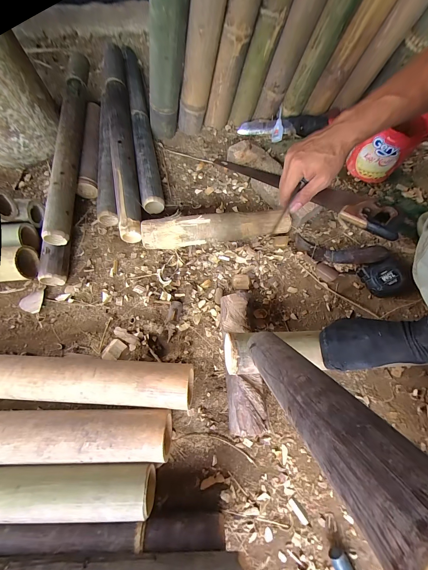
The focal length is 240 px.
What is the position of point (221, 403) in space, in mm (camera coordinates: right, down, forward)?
(15, 249, 509)

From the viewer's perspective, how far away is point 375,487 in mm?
127

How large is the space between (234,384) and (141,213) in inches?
17.87

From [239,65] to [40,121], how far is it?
555 mm

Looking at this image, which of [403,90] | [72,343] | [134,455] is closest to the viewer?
[403,90]

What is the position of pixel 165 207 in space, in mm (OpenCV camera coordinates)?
(-135, -217, 679)

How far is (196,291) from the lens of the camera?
1.925 feet

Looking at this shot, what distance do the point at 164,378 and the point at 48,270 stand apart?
37.4 centimetres

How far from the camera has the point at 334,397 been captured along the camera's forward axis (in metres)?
0.198

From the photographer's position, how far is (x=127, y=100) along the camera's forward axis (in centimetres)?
69.2

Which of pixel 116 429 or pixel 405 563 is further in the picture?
pixel 116 429

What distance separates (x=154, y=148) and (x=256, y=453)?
32.00 inches

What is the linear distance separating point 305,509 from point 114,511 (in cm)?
32.8

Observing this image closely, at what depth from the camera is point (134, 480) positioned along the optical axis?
0.391 metres

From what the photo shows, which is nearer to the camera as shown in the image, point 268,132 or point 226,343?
point 226,343

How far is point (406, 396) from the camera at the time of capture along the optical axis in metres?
0.502

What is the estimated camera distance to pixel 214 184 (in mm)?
696

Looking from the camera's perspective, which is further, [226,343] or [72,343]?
[72,343]

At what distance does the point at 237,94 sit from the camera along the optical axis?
0.696 metres

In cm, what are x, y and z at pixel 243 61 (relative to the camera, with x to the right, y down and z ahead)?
(7.4, -56.1, 60.8)

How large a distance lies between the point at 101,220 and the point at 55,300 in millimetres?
229

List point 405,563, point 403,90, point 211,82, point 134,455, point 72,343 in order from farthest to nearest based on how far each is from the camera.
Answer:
1. point 211,82
2. point 72,343
3. point 134,455
4. point 403,90
5. point 405,563

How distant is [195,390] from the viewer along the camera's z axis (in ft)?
1.687
